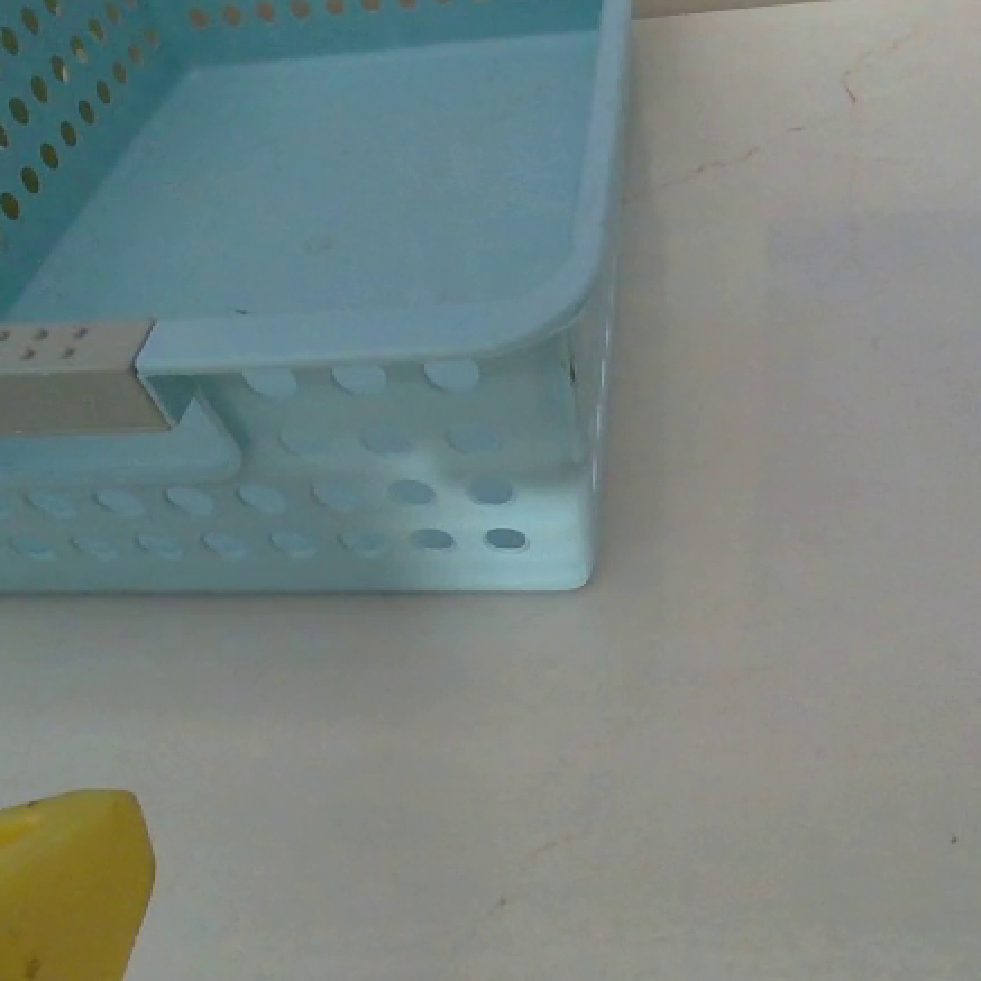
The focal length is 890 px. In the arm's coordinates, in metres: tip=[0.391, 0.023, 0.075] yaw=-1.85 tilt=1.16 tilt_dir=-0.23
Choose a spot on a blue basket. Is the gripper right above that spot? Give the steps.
Blue basket: at (420, 344)
Spot straight below the gripper: (624, 975)
Gap right in the image ≈ -0.020 m
Gap up in the image ≈ 0.060 m
Image right, in the arm's axes = (cos(yaw), sin(yaw)) = (cos(-1.85), sin(-1.85)) = (-0.276, -0.961)
Image up, in the arm's axes = (-sin(yaw), cos(yaw)) = (0.961, -0.276)
Move = gap right × image right + gap up × image up = -0.020 × (-0.276, -0.961) + 0.060 × (0.961, -0.276) = (0.063, 0.003) m
New position = tip + move = (0.391, 0.023) + (0.063, 0.003) = (0.454, 0.026) m
Distance to move = √(0.063² + 0.003²) = 0.063 m
Lined up (within 0.02 m)? 0.063 ≥ 0.02, so no
